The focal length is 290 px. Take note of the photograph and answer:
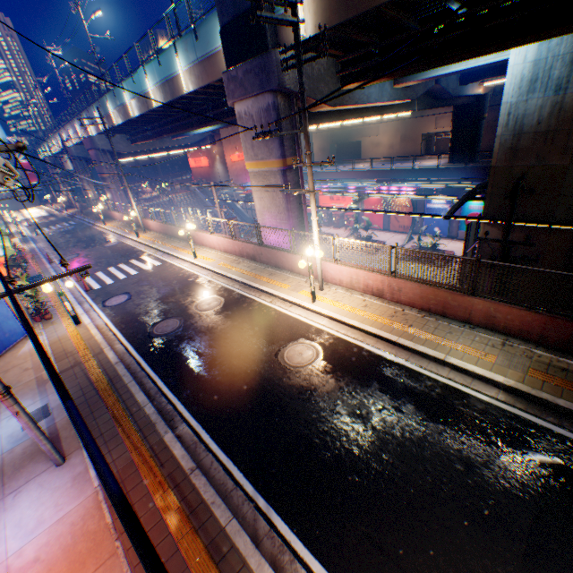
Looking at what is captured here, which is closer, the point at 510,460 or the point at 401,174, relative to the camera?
the point at 510,460

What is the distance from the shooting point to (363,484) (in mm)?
5684

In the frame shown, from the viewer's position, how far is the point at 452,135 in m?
34.4

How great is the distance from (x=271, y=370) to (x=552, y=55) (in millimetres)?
18247

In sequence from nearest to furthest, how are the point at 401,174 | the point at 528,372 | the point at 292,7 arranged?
the point at 528,372 < the point at 292,7 < the point at 401,174

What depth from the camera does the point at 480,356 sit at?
7.88m

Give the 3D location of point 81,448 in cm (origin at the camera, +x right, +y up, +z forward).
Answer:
(-507, -401, 710)

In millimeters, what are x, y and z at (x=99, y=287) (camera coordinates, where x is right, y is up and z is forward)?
(-10975, -79, 16844)

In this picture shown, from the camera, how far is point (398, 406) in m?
7.13

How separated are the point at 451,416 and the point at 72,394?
35.0ft

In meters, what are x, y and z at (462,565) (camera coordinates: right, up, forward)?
(2.75, -4.37, 4.48)

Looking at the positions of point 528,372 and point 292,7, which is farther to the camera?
point 292,7

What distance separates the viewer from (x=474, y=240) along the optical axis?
66.7 ft

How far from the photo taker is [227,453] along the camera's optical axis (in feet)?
21.9

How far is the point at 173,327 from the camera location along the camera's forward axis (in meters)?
11.9

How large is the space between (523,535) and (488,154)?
48751 millimetres

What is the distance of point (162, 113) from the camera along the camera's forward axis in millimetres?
24562

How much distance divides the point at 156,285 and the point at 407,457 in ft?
47.6

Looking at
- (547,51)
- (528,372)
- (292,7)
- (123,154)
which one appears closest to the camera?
(528,372)

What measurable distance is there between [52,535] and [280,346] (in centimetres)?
664

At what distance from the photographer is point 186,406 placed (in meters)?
8.08

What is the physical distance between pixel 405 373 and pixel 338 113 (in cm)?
1560

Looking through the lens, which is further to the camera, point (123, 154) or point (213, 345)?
point (123, 154)
